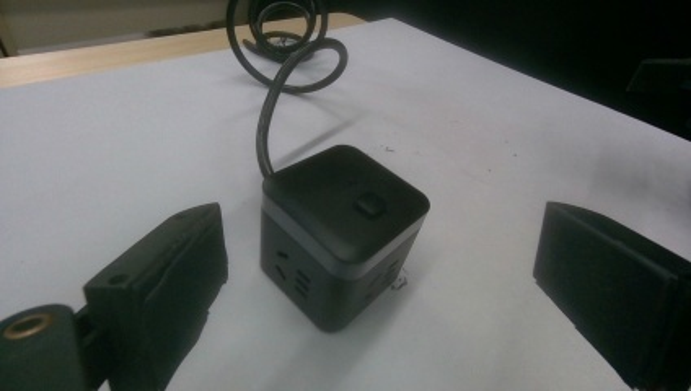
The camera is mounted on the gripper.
farther item, the power cube vs pixel column 541, row 305:
Pixel column 541, row 305.
